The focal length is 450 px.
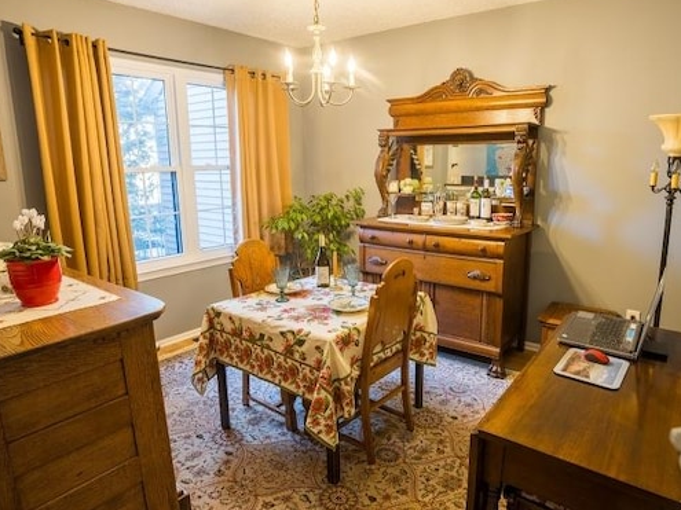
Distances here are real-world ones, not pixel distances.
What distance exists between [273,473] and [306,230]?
2.30 metres

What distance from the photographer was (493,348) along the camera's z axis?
300 centimetres

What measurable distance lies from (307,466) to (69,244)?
2.10 metres

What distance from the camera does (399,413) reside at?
2.45 meters

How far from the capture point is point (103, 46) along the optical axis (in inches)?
120

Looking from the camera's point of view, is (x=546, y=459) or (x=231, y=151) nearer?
(x=546, y=459)

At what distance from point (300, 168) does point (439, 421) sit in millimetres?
2865

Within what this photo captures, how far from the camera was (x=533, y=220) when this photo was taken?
3.21 metres

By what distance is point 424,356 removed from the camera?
8.15ft

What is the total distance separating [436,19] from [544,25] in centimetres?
82

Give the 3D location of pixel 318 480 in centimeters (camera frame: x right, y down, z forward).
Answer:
(-10, 103, 210)

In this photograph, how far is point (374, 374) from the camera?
7.04ft

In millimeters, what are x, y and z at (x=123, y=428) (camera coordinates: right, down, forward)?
(-725, 583, 1602)

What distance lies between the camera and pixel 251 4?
3.22m

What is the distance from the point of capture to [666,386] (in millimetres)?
1264

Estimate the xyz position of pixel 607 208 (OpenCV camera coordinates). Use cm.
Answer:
(179, -31, 290)

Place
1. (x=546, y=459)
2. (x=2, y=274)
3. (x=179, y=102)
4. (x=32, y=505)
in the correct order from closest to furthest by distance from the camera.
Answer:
(x=546, y=459), (x=32, y=505), (x=2, y=274), (x=179, y=102)

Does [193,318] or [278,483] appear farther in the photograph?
[193,318]

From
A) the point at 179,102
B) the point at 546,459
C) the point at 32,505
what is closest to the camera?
the point at 546,459

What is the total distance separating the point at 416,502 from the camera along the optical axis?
194 cm

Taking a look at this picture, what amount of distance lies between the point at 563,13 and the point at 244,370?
2.98 meters

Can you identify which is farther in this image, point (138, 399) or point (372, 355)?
point (372, 355)

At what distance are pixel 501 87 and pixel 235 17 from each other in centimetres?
203
